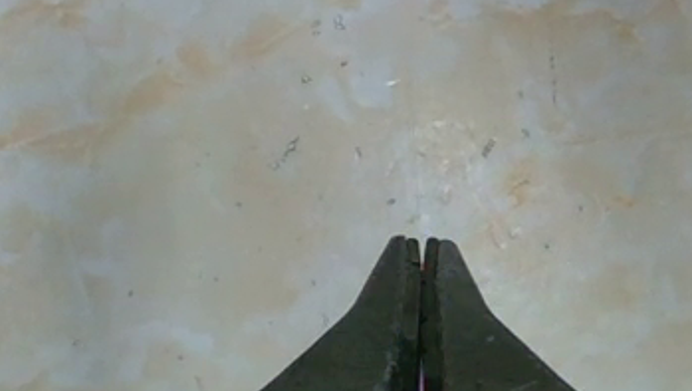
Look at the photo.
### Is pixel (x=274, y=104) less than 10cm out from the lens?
no

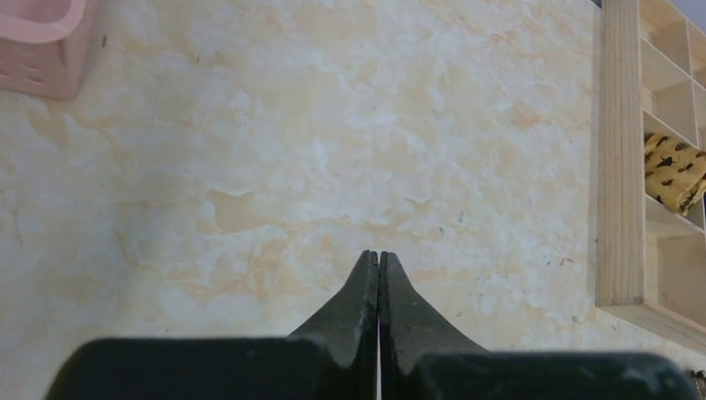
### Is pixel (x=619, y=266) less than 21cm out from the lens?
no

